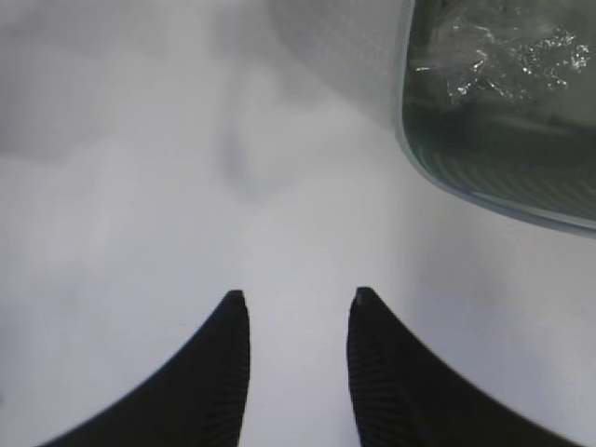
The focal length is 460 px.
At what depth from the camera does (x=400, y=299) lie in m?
0.279

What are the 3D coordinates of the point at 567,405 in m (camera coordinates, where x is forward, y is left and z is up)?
(0.281, -0.163, -0.122)

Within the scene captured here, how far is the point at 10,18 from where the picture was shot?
0.885 feet

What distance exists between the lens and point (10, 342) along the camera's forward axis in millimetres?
302

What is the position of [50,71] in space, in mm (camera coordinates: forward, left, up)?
(273, 148, 80)

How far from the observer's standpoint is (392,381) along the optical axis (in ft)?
0.250

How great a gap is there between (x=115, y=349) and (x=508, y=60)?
0.286 metres

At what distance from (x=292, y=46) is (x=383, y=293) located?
156 mm

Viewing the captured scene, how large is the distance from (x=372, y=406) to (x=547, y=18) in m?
0.208

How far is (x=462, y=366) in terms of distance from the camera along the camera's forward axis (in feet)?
0.928

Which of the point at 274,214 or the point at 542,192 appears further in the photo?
the point at 274,214

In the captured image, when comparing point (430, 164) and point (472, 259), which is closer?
point (430, 164)

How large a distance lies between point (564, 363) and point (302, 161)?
0.199 metres

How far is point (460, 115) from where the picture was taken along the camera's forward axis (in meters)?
0.253

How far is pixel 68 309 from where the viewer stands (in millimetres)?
296

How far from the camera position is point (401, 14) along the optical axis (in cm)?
25.5

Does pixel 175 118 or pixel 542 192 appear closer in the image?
pixel 542 192
